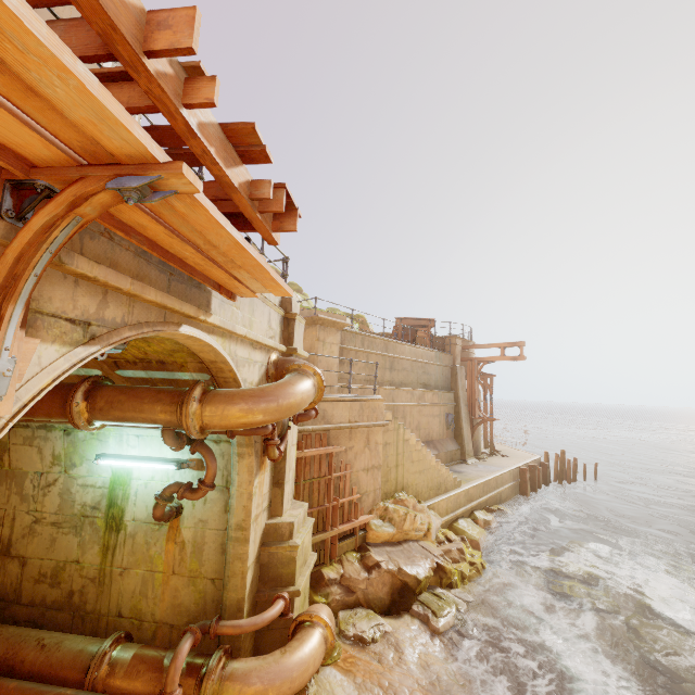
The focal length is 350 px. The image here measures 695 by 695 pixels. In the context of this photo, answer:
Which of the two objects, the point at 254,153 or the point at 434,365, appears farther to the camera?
the point at 434,365

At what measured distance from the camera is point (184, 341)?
3627 millimetres

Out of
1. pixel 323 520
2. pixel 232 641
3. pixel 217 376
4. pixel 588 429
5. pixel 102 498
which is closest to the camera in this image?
pixel 217 376

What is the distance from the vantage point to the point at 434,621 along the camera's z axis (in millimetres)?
7555

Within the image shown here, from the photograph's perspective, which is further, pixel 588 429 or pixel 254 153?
pixel 588 429

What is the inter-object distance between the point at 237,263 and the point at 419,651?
26.5 ft

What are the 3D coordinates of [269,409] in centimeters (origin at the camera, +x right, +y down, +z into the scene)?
(-97, 78, 434)

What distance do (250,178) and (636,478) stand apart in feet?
122

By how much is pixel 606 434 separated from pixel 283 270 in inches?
3069

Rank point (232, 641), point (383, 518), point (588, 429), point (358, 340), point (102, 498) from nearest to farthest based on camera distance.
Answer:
point (232, 641), point (102, 498), point (383, 518), point (358, 340), point (588, 429)

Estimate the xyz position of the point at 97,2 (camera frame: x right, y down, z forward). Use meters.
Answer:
(-1.04, -1.43, 1.44)

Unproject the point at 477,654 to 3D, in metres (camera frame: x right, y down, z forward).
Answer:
(2.68, 6.32, 7.16)

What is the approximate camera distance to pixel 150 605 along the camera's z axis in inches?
204

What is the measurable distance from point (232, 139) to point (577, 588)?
44.2 feet

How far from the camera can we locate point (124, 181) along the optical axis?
1.67m

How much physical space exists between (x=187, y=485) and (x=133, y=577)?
2000mm

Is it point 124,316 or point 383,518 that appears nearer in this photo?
point 124,316

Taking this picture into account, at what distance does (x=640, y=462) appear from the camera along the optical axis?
36.2 metres

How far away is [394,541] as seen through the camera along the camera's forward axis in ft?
30.7

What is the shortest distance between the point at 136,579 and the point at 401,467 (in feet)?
23.8

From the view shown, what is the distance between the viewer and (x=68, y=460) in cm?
558

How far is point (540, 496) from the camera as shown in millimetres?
19875

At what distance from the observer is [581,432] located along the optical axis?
220 ft
